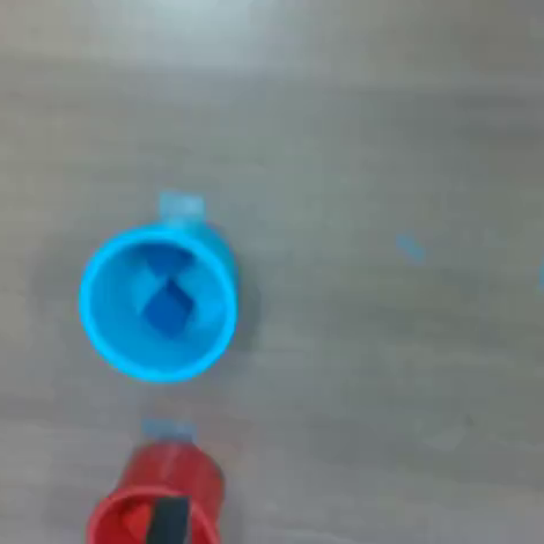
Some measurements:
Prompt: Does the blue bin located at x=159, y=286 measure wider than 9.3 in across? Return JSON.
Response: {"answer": false}

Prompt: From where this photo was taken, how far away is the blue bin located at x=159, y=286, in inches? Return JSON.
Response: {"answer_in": 19.8}

